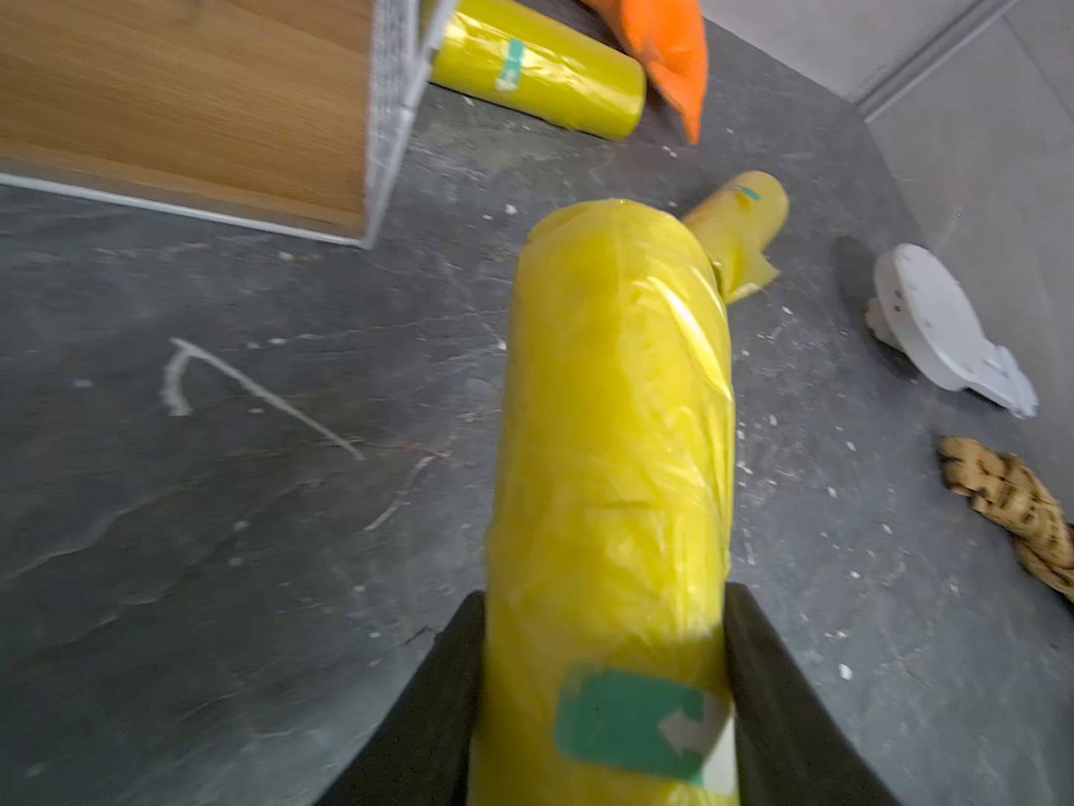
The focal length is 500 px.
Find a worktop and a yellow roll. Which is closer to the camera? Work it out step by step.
Worktop: pixel (125, 531), depth ~ 14.1 cm
Yellow roll: pixel (611, 414), depth ~ 8.3 cm
Depths: 8.3 < 14.1
Closer: yellow roll
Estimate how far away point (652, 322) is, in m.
0.092
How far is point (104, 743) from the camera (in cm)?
12.4
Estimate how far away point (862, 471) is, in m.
0.363
